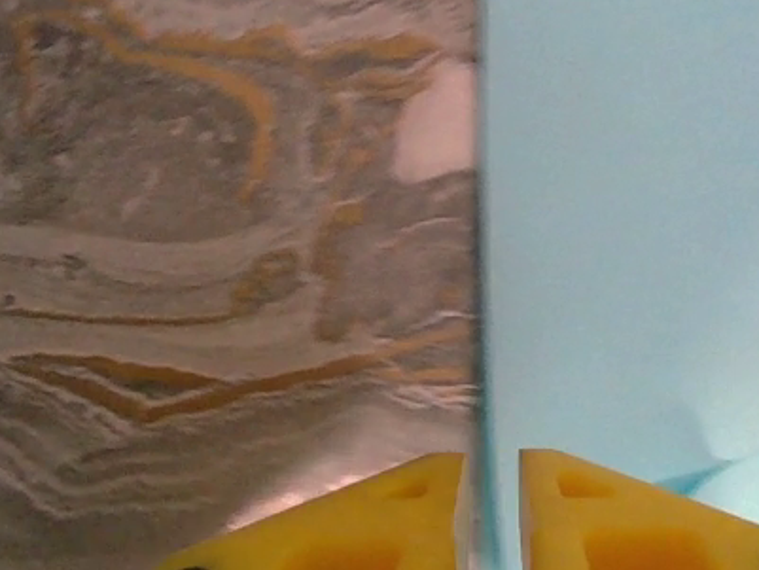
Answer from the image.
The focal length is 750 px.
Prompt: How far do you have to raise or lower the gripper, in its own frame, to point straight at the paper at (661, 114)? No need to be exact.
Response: 0.03 m up.

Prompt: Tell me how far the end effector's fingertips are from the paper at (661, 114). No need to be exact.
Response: ~0.07 m.

